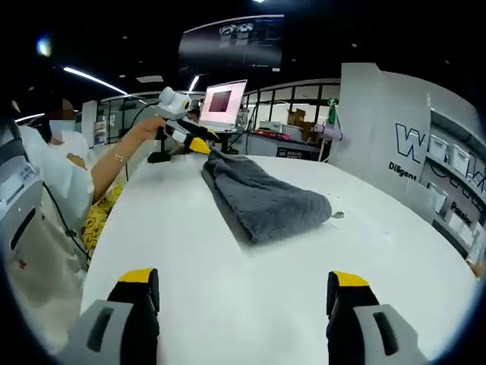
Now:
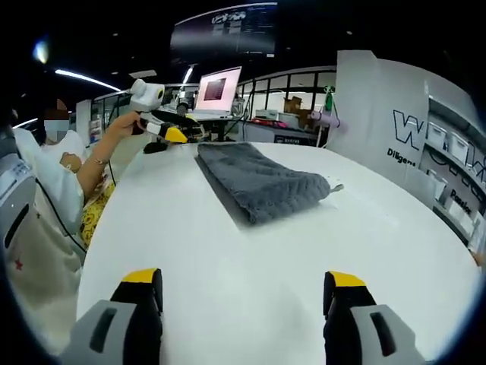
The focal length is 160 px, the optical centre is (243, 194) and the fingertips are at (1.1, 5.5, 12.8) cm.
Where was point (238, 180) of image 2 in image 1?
[243, 198]
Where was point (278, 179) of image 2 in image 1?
[282, 198]
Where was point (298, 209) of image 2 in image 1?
[300, 229]
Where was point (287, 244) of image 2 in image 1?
[287, 264]
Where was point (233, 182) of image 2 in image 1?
[238, 200]
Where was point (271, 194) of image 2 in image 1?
[275, 215]
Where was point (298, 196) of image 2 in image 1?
[300, 217]
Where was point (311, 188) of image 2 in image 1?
[313, 208]
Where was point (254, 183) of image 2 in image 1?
[258, 203]
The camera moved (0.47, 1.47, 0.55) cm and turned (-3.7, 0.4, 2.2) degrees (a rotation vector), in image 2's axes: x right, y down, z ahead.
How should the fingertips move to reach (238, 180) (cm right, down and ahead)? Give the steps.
In image 1: (243, 198)
Lens distortion: small
With the camera's turn undone = (243, 198) rotated by (3.7, -0.4, -2.2) degrees = (242, 188)
Parallax in y = 188 − 180 = 8 px, too small to triangulate
Depth ≈ 28.8 cm
Right of the camera = (x − centre x) × depth ÷ focal length = (238 − 243) × 28.8 ÷ 160 = -0.9 cm
Down from the camera = (y − centre y) × depth ÷ focal length = (180 − 194) × 28.8 ÷ 160 = -2.5 cm
From the fingertips = (right, down, depth) − fingertips = (-0.9, -2.5, 28.8) − (1.1, 5.5, 12.8) = (-2.0, -8.0, 16.0) cm
Between the fingers? no
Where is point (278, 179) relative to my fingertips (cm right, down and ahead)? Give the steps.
In image 1: (282, 198)
Lens distortion: small
With the camera's turn undone = (282, 198) rotated by (3.7, -0.4, -2.2) degrees = (281, 186)
Parallax in y = 186 − 179 = 7 px, too small to triangulate
Depth ≈ 27.1 cm
Right of the camera ≈ 6.0 cm
Down from the camera ≈ -2.7 cm
From the fingertips = (right, down, depth) − fingertips = (6.0, -2.7, 27.1) − (1.1, 5.5, 12.8) = (4.9, -8.2, 14.3) cm
Between the fingers? no
